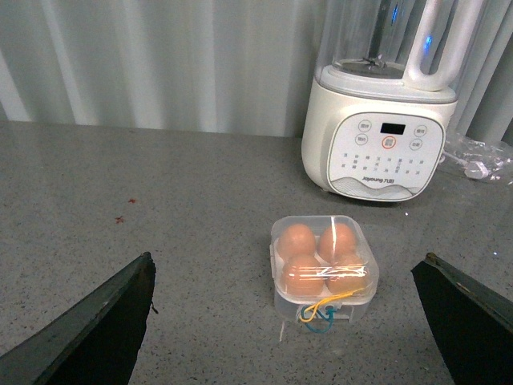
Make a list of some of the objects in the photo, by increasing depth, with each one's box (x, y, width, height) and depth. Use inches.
1. brown egg: [325, 253, 44, 41], 11.4 in
2. brown egg: [281, 255, 44, 41], 11.6 in
3. yellow rubber band: [299, 288, 66, 34], 11.8 in
4. blue rubber band: [301, 306, 36, 28], 12.1 in
5. clear plastic egg container: [270, 216, 109, 106], 12.2 in
6. brown egg: [317, 224, 40, 39], 12.9 in
7. brown egg: [277, 224, 39, 37], 13.3 in
8. white blender: [302, 0, 181, 201], 16.3 in
9. clear plastic bag: [438, 132, 75, 53], 23.3 in

